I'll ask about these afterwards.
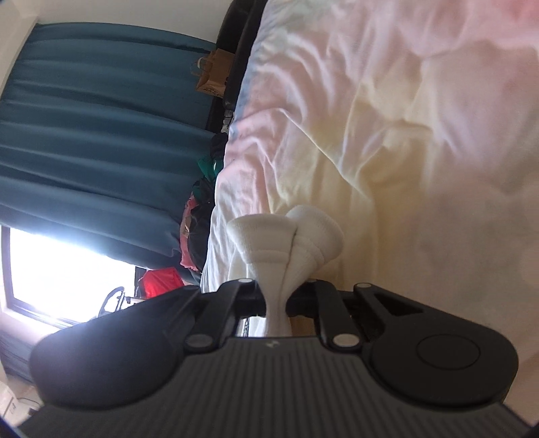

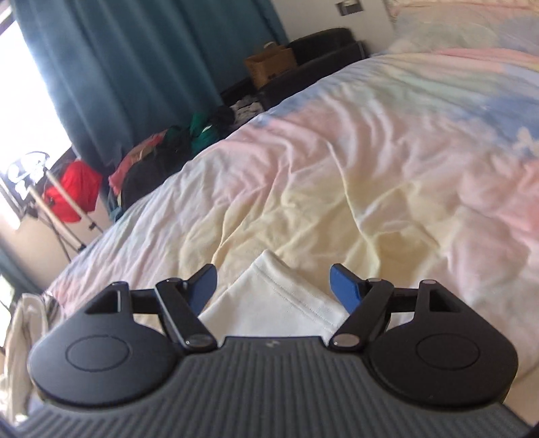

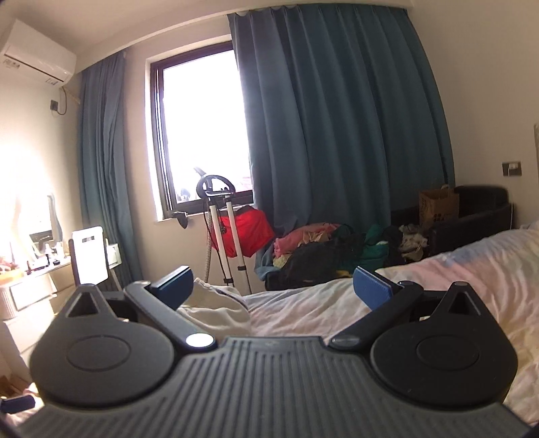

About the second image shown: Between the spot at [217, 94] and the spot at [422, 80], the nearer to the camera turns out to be the spot at [422, 80].
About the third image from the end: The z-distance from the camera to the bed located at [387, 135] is 17.7 centimetres.
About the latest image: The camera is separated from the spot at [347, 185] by 166.5 centimetres.
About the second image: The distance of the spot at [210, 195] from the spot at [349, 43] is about 115.5 centimetres.
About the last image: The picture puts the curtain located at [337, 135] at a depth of 164.0 centimetres.
